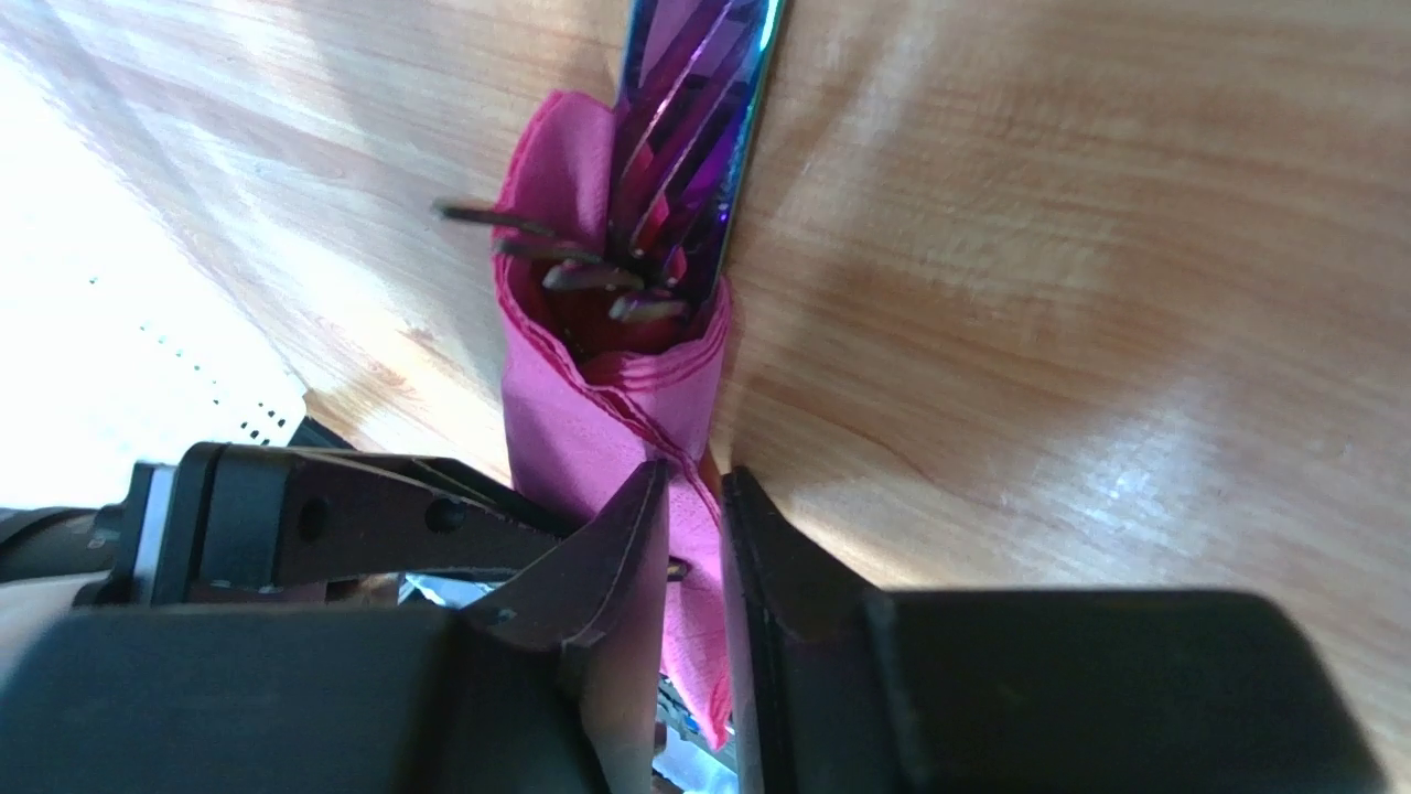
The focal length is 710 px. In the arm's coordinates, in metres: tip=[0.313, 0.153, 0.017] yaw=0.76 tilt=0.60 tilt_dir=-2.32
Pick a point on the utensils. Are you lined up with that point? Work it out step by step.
Utensils: at (679, 183)
Spot straight below the gripper: (693, 476)
Offset right in the picture ~ -0.001 m
Offset up in the picture ~ 0.071 m
Picture right, in the arm's axes = (cos(yaw), sin(yaw)) = (cos(0.76), sin(0.76)) = (0.725, 0.689)
Picture up, in the arm's axes = (-sin(yaw), cos(yaw)) = (-0.689, 0.725)
Move = offset right * picture right + offset up * picture up = -0.001 * (0.725, 0.689) + 0.071 * (-0.689, 0.725) = (-0.050, 0.051) m
Target = tip + move = (0.313, 0.153) + (-0.050, 0.051) = (0.263, 0.204) m
Length of the move = sqrt((-0.050)**2 + 0.051**2) = 0.071 m
Lined up (within 0.02 m)? 0.071 >= 0.02, so no
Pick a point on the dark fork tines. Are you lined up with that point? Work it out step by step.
Dark fork tines: at (594, 277)
Spot straight below the gripper: (693, 476)
Offset right in the picture ~ -0.013 m
Offset up in the picture ~ 0.055 m
Picture right, in the arm's axes = (cos(yaw), sin(yaw)) = (cos(0.76), sin(0.76)) = (0.725, 0.689)
Picture up, in the arm's axes = (-sin(yaw), cos(yaw)) = (-0.689, 0.725)
Move = offset right * picture right + offset up * picture up = -0.013 * (0.725, 0.689) + 0.055 * (-0.689, 0.725) = (-0.047, 0.031) m
Target = tip + move = (0.313, 0.153) + (-0.047, 0.031) = (0.266, 0.184) m
Length of the move = sqrt((-0.047)**2 + 0.031**2) = 0.056 m
Lined up (within 0.02 m)? 0.056 >= 0.02, so no
